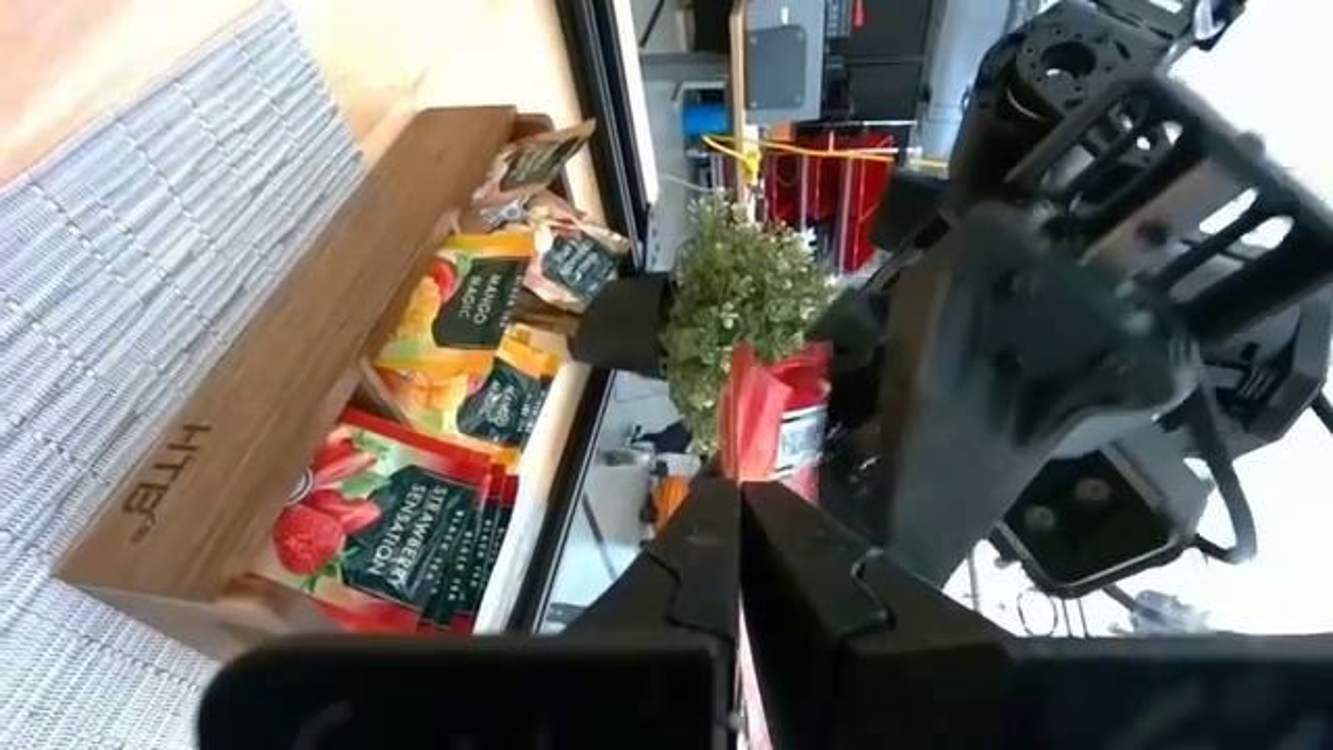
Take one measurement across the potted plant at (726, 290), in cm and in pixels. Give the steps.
True span ≈ 14.8 cm
Edge pixels: (650, 376), (785, 226)
Span in pixels = √((785 - 650)² + (376 - 226)²) = 202 px
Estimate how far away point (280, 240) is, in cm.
24.4
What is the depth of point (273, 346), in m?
0.223
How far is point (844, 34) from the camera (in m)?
4.325
